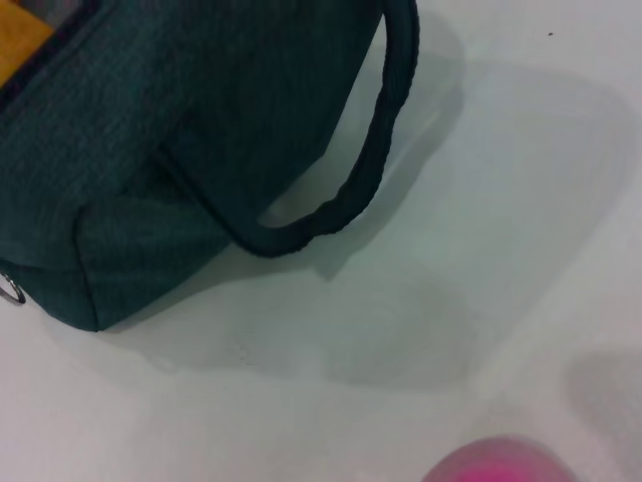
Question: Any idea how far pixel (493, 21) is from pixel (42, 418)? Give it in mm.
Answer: ~340 mm

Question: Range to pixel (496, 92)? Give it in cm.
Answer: ~34.6 cm

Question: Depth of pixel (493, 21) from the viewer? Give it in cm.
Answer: ~36.9 cm

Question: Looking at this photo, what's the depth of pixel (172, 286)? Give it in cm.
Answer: ~32.5 cm

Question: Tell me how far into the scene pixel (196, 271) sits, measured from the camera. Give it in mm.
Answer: ~327 mm

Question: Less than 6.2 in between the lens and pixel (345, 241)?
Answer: No

